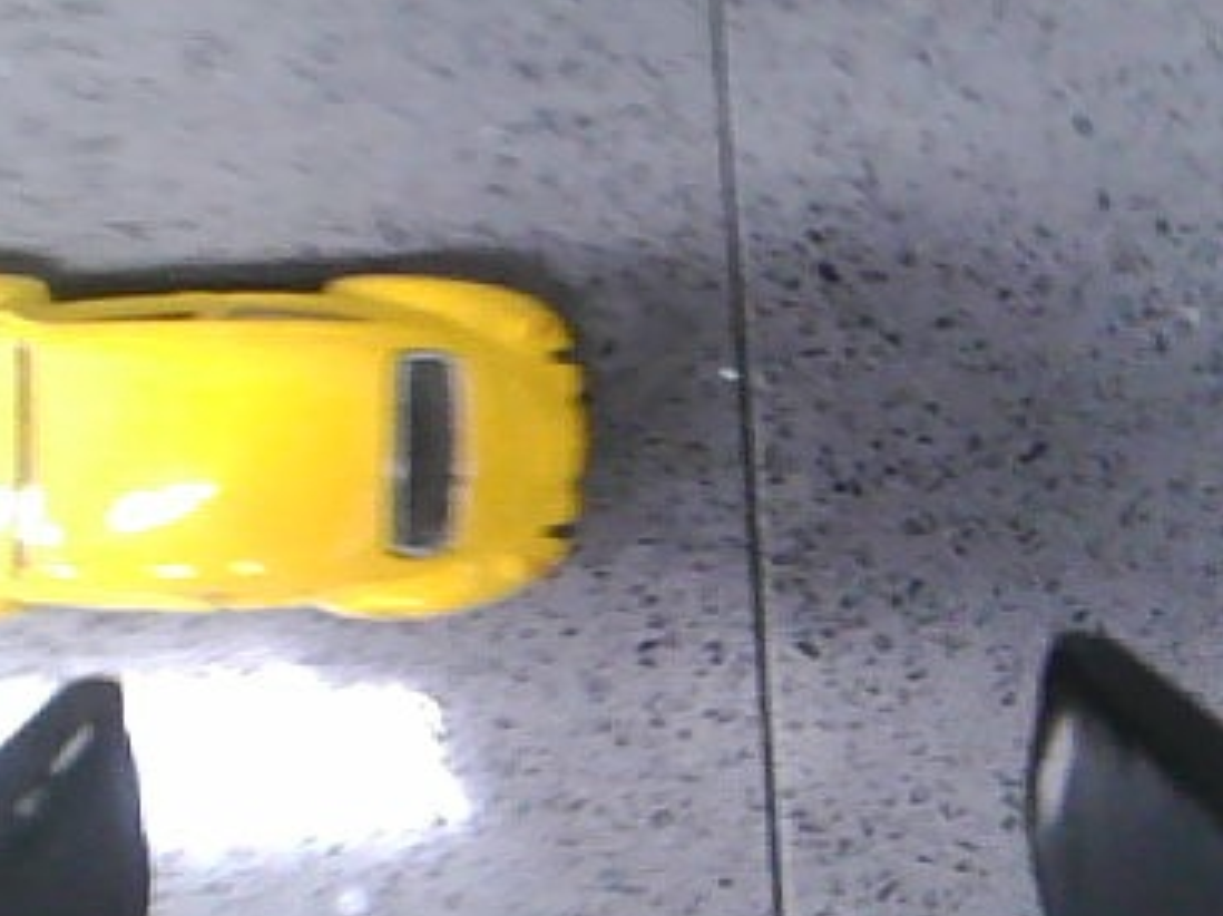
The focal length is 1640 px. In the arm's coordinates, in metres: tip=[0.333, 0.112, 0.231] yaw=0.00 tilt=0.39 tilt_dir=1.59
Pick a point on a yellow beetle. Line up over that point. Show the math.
Yellow beetle: at (359, 446)
Where the gripper would land: (617, 575)
Gap right in the picture ≈ -0.033 m
Gap up in the picture ≈ 0.021 m
Picture right, in the arm's axes = (cos(yaw), sin(yaw)) = (cos(0.00), sin(0.00)) = (1.000, 0.000)
Picture up, in the arm's axes = (-sin(yaw), cos(yaw)) = (0.000, 1.000)
Move = gap right × picture right + gap up × picture up = -0.033 × (1.000, 0.000) + 0.021 × (0.000, 1.000) = (-0.033, 0.021) m
Target = tip + move = (0.333, 0.112) + (-0.033, 0.021) = (0.300, 0.133) m
Length of the move = √((-0.033)² + 0.021²) = 0.039 m
Lined up to begin with (within 0.02 m)? 0.039 ≥ 0.02, so no
